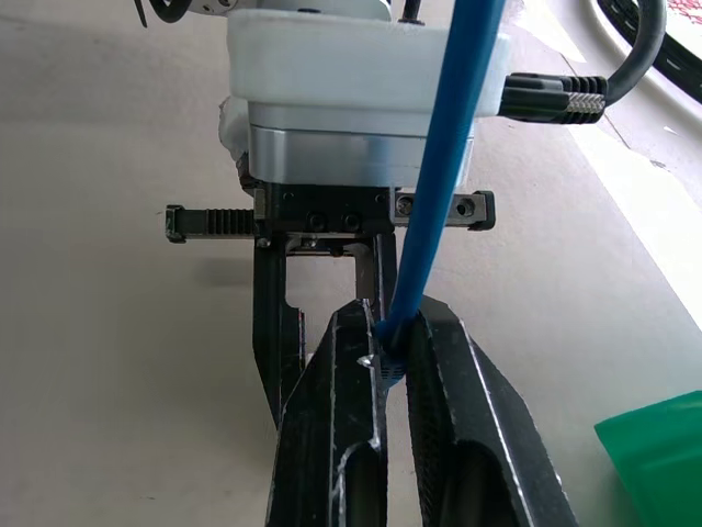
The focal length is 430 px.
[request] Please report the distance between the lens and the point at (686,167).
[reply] Close to 29.0 centimetres.
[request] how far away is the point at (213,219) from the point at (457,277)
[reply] It's about 11.2 centimetres.
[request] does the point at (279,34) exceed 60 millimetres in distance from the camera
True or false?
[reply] True
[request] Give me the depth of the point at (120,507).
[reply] Looks like 12.5 centimetres.
